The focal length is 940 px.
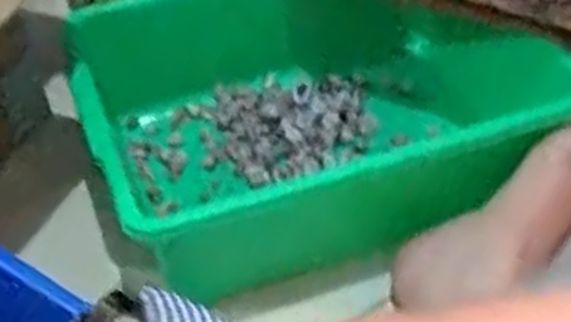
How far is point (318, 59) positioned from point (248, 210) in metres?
0.303

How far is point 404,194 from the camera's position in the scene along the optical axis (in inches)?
28.87

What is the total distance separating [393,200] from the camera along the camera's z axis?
0.737 metres

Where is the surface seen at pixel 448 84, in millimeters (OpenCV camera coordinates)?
(156, -73, 906)

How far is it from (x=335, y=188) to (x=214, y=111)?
0.849ft

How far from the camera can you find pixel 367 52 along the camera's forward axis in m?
0.935

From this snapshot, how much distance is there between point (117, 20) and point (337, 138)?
0.231 m

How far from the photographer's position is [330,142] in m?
0.878

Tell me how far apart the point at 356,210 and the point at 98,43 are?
1.020 ft

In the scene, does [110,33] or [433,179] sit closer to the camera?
[433,179]

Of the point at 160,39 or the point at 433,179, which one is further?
the point at 160,39

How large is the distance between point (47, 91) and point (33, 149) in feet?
0.201

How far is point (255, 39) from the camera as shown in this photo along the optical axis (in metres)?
0.926

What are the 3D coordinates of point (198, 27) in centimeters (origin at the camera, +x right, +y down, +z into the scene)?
(-8.3, -12.7, 90.6)

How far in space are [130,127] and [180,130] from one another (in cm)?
5.0

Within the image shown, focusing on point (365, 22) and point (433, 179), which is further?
point (365, 22)

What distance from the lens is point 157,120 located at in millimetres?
923

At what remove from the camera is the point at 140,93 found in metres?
0.917

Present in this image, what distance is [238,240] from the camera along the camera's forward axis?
0.692 m

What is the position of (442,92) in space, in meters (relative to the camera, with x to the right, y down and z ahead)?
(0.151, -0.066, 0.910)

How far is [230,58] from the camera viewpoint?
930 millimetres
